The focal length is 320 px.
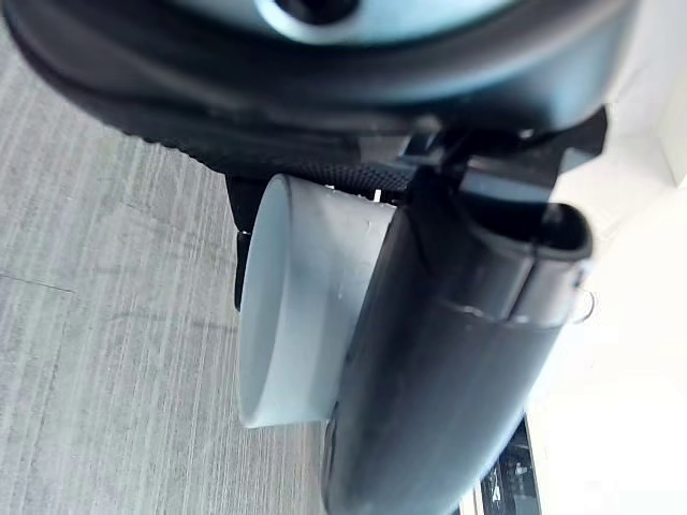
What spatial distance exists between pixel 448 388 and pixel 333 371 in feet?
0.126

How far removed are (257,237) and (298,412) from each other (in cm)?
6.6

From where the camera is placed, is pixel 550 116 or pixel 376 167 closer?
pixel 550 116

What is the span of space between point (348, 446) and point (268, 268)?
0.234ft

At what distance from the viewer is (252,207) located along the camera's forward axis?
14.1 cm

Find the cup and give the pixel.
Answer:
(302,310)

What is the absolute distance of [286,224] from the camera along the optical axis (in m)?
0.095

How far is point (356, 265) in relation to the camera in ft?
0.306

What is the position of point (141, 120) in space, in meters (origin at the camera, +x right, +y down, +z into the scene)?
(-0.037, -0.026, 0.055)

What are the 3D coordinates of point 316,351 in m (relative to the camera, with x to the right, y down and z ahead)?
(-0.011, 0.022, 0.090)

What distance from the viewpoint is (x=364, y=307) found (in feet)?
0.248

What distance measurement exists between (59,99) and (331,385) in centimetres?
95.7

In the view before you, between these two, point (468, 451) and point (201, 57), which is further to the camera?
point (468, 451)

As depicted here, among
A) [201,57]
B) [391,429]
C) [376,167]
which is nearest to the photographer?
[201,57]

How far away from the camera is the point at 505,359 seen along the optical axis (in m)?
0.060

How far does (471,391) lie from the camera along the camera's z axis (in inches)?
2.47

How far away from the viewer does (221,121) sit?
0.166ft

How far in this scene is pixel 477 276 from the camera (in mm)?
54
